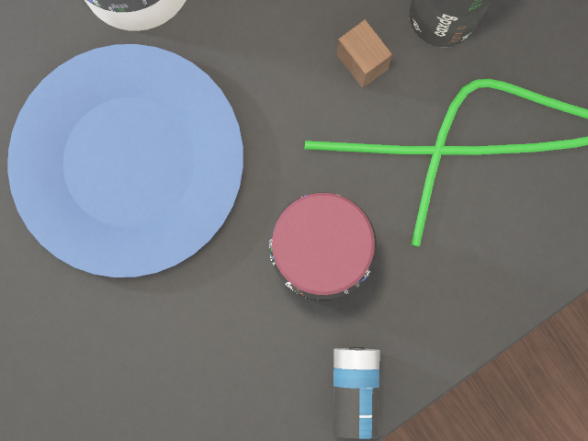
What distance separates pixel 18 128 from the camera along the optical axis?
2.025 ft

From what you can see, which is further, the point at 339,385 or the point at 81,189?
the point at 81,189

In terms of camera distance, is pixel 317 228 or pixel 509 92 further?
pixel 509 92

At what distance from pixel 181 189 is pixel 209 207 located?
0.028 meters

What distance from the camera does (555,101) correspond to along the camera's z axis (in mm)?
618

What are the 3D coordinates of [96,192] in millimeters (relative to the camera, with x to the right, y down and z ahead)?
(-150, -21, 621)

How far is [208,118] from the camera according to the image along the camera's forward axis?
0.618m

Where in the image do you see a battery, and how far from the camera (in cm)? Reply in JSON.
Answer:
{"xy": [356, 393], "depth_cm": 57.2}

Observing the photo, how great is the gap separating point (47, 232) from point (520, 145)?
36.0cm

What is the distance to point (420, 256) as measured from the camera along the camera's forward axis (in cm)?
61.4

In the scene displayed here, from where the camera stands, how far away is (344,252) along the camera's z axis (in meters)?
0.512

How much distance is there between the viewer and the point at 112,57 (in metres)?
0.623

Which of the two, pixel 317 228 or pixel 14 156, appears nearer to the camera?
pixel 317 228

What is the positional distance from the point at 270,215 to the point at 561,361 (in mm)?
878

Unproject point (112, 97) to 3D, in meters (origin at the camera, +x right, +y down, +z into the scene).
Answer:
(-0.140, -0.094, 0.628)

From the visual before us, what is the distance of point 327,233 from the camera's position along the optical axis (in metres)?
0.514

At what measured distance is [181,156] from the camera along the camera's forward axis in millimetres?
623

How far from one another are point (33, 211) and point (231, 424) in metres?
0.217
